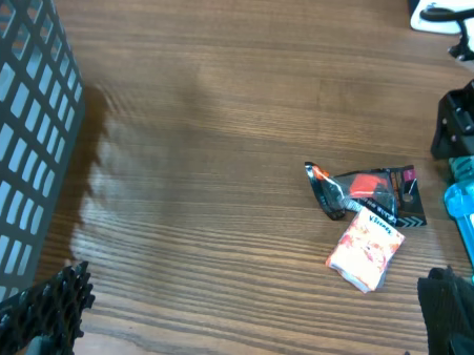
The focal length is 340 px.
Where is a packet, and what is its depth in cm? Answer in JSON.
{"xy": [380, 188], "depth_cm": 38.4}
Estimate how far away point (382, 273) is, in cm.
34.2
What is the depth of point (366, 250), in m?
0.35
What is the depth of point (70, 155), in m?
0.40
